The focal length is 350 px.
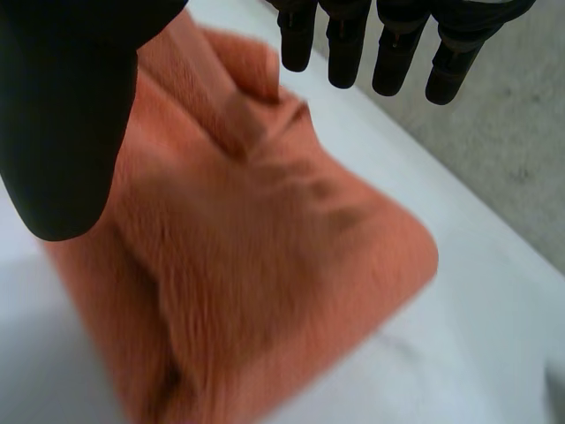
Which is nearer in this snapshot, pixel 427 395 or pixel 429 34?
pixel 427 395

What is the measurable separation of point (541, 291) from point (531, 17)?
1.371 feet

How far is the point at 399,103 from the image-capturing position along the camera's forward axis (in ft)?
2.21

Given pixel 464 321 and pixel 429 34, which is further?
pixel 429 34

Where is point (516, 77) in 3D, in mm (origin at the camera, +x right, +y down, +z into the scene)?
(381, -212, 553)

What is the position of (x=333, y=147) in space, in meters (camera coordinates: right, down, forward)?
(0.057, -0.065, 0.371)

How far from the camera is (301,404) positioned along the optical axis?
14.4cm

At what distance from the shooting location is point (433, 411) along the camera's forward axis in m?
0.18

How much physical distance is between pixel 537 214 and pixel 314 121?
0.43 metres

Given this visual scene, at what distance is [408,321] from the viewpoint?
223 millimetres

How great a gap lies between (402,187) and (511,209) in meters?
0.31

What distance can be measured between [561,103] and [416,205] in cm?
34.7

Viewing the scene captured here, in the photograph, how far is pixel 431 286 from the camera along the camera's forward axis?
27.2 cm

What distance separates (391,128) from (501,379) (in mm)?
464

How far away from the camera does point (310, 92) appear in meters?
0.48

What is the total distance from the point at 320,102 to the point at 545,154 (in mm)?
377

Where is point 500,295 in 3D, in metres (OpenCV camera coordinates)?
(0.215, 0.084, 0.335)

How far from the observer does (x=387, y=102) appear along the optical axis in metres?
0.69

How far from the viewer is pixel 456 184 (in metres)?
0.59

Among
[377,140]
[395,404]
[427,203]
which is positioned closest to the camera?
[395,404]

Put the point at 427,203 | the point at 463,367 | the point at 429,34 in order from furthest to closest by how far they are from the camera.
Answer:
the point at 429,34
the point at 427,203
the point at 463,367

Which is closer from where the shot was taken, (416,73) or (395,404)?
(395,404)

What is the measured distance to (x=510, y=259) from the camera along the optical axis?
0.44m
